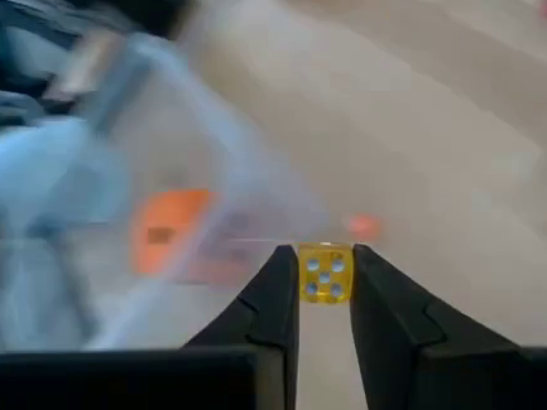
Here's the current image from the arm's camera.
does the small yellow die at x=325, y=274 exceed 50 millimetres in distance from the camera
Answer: yep
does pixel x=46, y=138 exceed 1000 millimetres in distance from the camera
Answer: nope
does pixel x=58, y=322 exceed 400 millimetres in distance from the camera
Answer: yep
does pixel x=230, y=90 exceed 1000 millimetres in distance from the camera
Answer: nope
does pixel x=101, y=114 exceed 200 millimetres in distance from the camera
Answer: yep
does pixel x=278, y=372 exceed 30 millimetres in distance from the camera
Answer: yep
